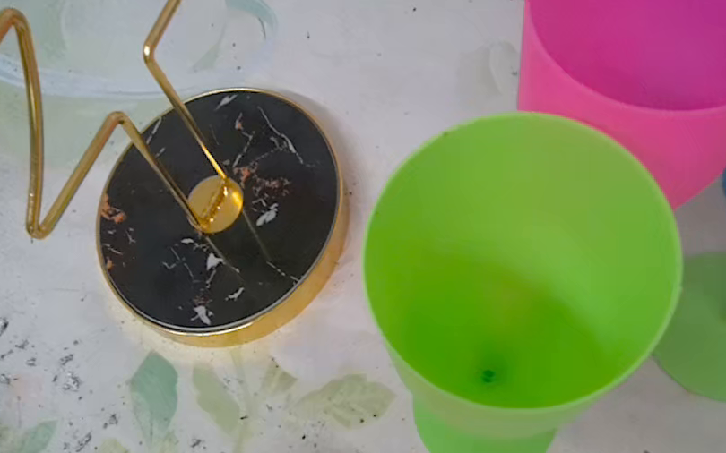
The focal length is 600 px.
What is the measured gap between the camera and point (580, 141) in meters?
0.182

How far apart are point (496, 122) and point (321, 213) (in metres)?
0.181

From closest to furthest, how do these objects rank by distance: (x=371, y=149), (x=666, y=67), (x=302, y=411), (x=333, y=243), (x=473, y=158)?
(x=473, y=158)
(x=666, y=67)
(x=302, y=411)
(x=333, y=243)
(x=371, y=149)

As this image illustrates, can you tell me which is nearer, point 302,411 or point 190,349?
point 302,411

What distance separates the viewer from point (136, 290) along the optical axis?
35.0 centimetres

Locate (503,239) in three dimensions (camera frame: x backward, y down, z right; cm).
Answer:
(-22.1, 0.6, 4.9)

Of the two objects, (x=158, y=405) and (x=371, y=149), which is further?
(x=371, y=149)

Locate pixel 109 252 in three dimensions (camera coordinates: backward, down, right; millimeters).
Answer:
(-365, 17, -154)

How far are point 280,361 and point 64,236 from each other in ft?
0.578

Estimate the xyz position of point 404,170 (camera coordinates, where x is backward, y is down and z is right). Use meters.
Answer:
(-0.183, -0.013, 0.012)

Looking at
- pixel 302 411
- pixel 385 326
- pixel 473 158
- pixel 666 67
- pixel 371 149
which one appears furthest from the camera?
pixel 371 149

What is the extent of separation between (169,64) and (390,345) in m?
0.353

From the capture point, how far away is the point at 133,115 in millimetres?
439

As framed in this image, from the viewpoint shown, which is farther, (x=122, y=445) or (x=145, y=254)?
(x=145, y=254)

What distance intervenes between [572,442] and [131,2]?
42.4cm

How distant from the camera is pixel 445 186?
19.6 centimetres

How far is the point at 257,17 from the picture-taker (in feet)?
1.506

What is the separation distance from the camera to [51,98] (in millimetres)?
460

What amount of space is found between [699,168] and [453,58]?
23.4 centimetres

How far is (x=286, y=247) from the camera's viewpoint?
1.139 feet

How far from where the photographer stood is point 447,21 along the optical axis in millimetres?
428

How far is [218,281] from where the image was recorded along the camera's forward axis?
344 mm

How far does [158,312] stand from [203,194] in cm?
7.4
